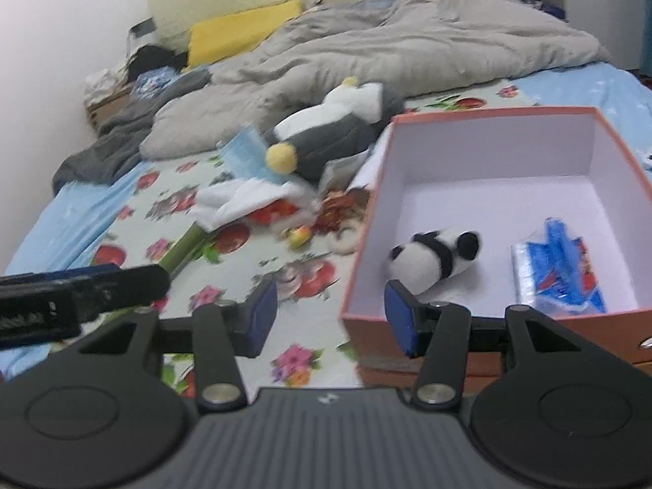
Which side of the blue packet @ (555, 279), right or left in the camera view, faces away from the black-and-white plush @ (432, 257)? right
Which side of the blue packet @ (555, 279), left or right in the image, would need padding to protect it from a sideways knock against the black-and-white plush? left
